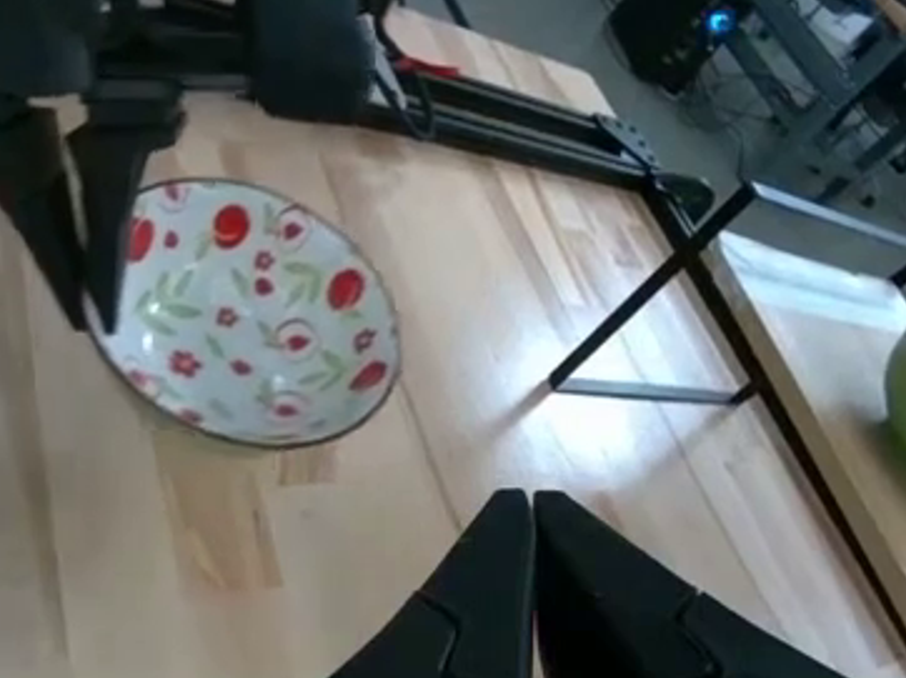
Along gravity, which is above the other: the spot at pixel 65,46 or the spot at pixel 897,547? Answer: spot at pixel 65,46
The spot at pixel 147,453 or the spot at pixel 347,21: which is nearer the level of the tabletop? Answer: spot at pixel 147,453
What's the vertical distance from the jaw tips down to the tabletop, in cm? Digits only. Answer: 23.4
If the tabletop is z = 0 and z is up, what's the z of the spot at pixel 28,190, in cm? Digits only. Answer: 12.0
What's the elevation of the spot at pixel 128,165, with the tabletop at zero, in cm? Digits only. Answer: 13.8
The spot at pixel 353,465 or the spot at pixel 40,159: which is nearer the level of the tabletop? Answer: spot at pixel 353,465
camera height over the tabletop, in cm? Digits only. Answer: 30.9
